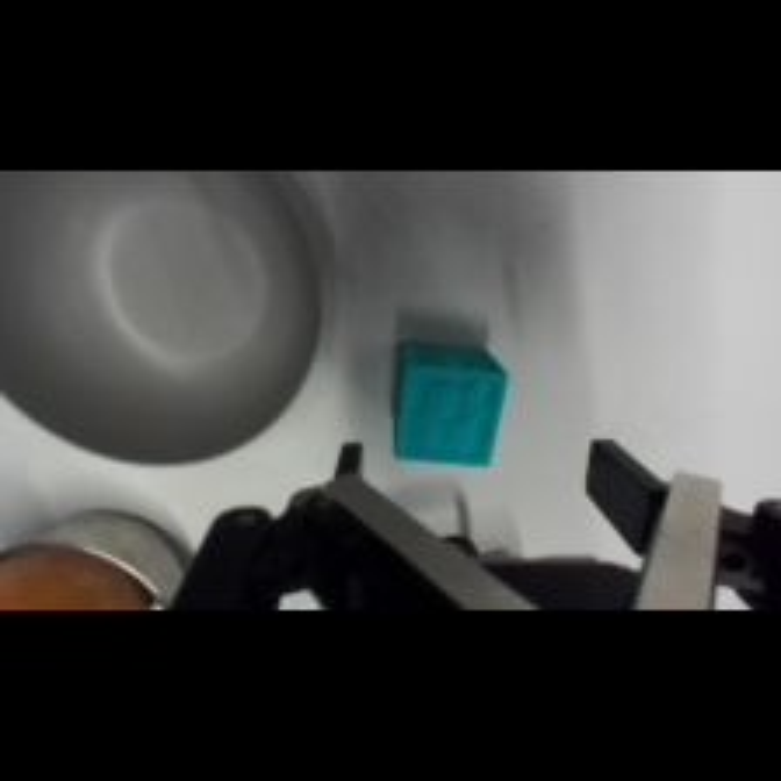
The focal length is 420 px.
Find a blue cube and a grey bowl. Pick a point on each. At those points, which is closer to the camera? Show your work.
Blue cube: at (448, 399), depth ≈ 21.7 cm
Grey bowl: at (148, 319), depth ≈ 25.3 cm
Depths: 21.7 < 25.3
Closer to the camera: blue cube
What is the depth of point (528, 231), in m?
0.24
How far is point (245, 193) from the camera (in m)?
0.23
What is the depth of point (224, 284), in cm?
24.8
